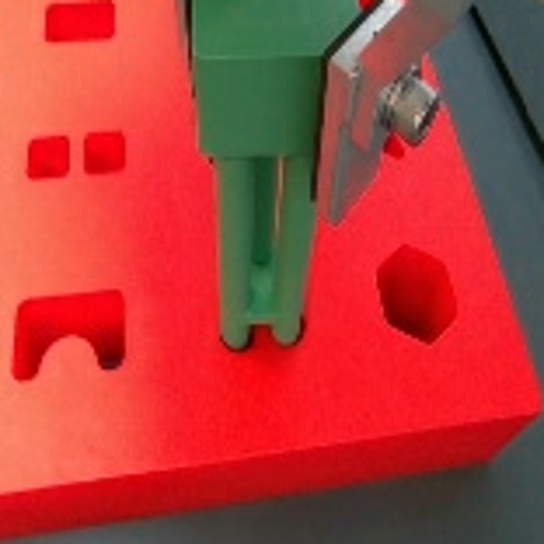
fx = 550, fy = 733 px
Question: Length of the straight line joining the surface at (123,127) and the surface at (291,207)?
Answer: 118 millimetres

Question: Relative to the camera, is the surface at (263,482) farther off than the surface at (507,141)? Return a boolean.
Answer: False

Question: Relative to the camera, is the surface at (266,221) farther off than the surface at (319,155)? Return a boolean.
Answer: True

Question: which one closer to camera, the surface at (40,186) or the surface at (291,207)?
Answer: The surface at (291,207)

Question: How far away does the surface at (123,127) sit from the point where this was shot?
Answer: 252 millimetres

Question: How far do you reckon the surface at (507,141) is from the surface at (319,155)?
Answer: 257 millimetres

